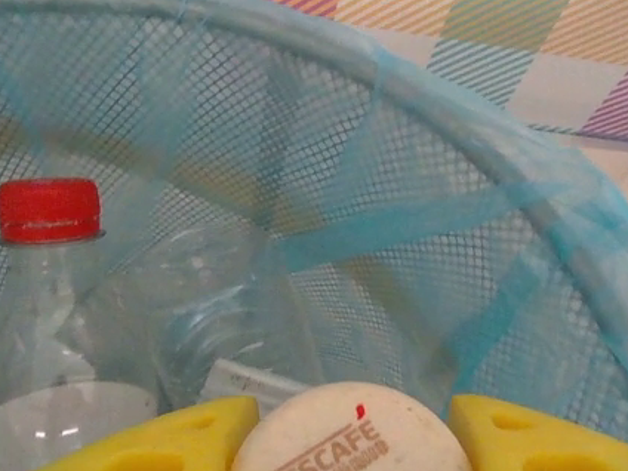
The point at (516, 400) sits 0.168 m from the camera.
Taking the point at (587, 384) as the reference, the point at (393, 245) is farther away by 0.056 m.
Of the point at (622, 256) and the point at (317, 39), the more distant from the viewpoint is the point at (317, 39).
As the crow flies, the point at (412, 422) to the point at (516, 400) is 0.106 m.
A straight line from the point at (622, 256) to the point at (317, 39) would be 0.097 m long.
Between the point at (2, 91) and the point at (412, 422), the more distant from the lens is the point at (2, 91).
